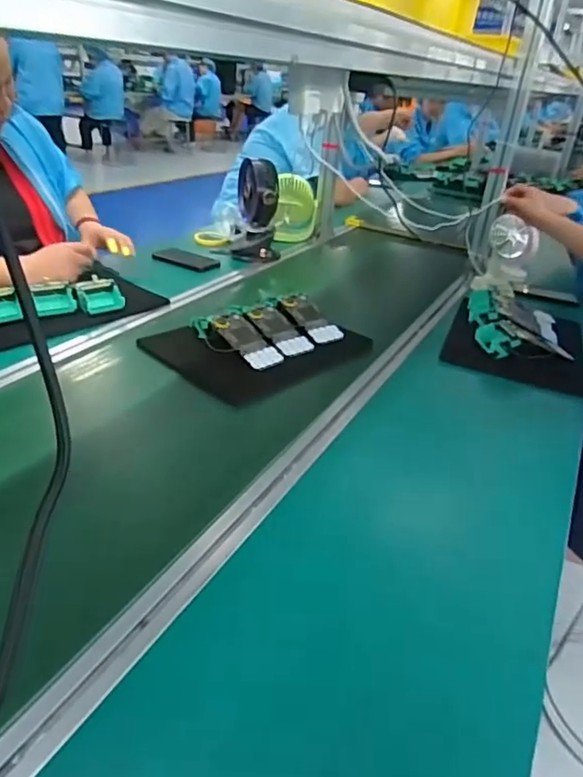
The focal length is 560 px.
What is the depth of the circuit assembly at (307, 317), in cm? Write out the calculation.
Edge pixels: (286, 296), (334, 342)
Actual size: about 12.7 cm
Size in the image = sqrt((334 - 286)^2 + (342 - 296)^2) = 66 px
Depth = focal length * actual size / size in the image = 560 * 12.7 / 66 = 107.8 cm
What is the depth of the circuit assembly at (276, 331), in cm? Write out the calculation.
Edge pixels: (255, 306), (303, 354)
Actual size: about 12.1 cm
Size in the image = sqrt((303 - 255)^2 + (354 - 306)^2) = 68 px
Depth = focal length * actual size / size in the image = 560 * 12.1 / 68 = 99.6 cm
